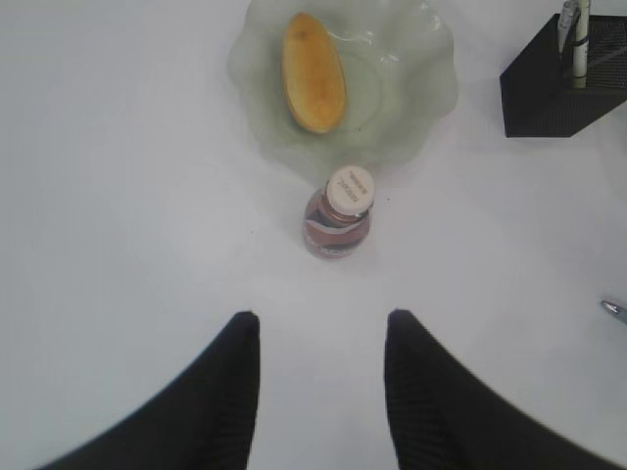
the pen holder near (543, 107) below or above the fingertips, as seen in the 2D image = Above.
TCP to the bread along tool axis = 35 centimetres.
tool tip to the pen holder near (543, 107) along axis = 35 centimetres.
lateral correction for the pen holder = 20 centimetres to the right.
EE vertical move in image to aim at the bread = Up.
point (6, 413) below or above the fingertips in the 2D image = Below.
